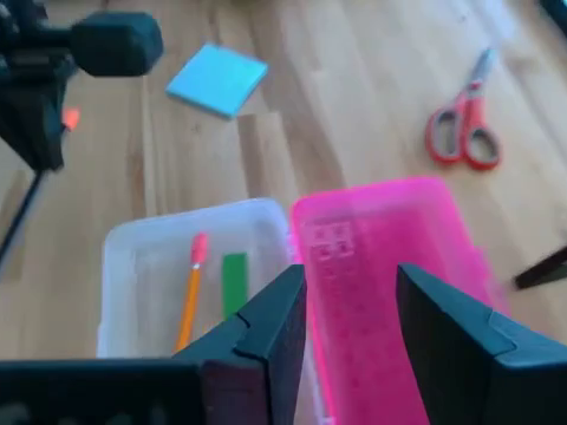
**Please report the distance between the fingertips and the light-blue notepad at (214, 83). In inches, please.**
About 13.5 inches.

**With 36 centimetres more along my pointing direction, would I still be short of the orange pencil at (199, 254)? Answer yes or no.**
No.

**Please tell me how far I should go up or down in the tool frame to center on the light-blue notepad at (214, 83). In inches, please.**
Up 1.7 inches.

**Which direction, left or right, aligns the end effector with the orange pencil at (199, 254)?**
Left.

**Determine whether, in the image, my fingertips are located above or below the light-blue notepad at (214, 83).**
Below.

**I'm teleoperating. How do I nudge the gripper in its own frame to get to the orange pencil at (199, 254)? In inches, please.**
Left 4.2 inches; down 3.2 inches; forward 7.0 inches.

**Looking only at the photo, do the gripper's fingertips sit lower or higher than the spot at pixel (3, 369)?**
Higher.

